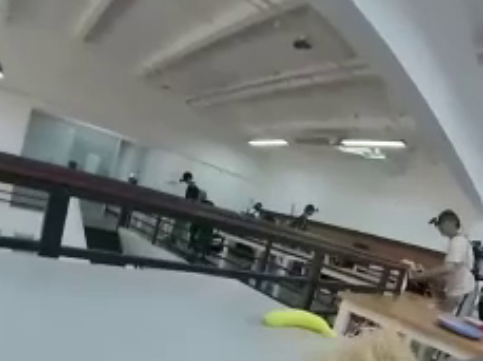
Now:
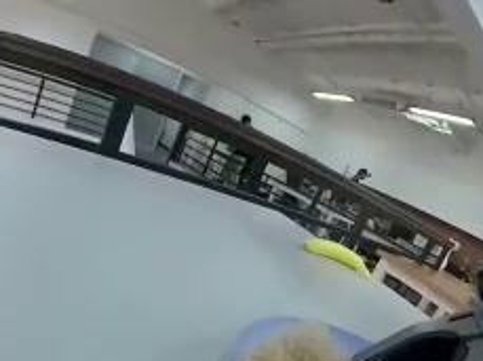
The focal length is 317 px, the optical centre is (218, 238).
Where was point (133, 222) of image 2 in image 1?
[81, 345]
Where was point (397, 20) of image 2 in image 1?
[317, 62]
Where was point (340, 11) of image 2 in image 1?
[262, 62]
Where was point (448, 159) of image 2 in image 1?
[386, 182]
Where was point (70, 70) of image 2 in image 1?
[4, 172]
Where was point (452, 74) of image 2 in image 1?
[376, 103]
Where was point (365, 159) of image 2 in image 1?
[309, 195]
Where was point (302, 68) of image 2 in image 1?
[235, 120]
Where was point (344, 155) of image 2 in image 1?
[288, 194]
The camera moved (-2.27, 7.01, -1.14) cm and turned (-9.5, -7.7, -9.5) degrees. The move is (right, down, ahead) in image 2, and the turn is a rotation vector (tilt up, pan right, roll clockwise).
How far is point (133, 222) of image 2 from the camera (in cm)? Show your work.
Same point in image 1: (81, 345)
Lens distortion: too large to triangulate
Depth by eye ≈ 44.8 cm
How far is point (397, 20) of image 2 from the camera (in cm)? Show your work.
Same point in image 1: (317, 62)
Lens distortion: too large to triangulate
Depth by eye ≈ 332.7 cm
